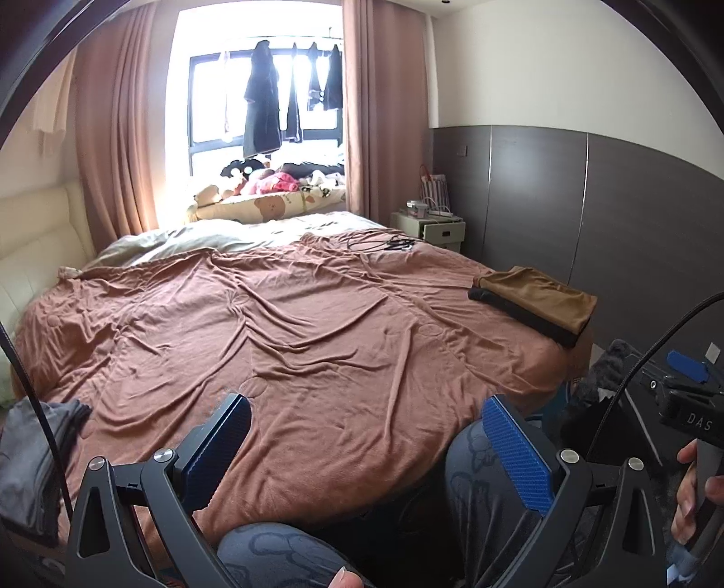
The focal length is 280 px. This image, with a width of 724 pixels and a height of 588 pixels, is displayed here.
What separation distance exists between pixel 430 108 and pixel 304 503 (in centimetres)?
251.5

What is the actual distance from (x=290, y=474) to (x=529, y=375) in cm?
44.8

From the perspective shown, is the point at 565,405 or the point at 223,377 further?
the point at 565,405

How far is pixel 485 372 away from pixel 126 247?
1440 mm

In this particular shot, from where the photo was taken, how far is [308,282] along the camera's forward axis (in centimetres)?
84.2

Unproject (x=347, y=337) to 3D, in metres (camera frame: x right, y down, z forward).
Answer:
(-0.032, 0.047, 0.595)

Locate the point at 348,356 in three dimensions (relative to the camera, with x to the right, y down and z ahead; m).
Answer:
(-0.027, 0.079, 0.534)

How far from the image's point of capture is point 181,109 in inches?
53.95

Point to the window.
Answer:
(207, 98)

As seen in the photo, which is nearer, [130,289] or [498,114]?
[130,289]

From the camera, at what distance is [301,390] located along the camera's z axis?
0.461 metres

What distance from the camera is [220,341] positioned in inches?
23.37

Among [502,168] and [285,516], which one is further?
[502,168]

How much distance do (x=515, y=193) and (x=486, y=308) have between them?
125.8 cm

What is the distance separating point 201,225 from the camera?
1.259m

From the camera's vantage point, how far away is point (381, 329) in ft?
2.014

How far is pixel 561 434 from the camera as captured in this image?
2.539 ft

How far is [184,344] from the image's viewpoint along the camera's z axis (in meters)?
0.580
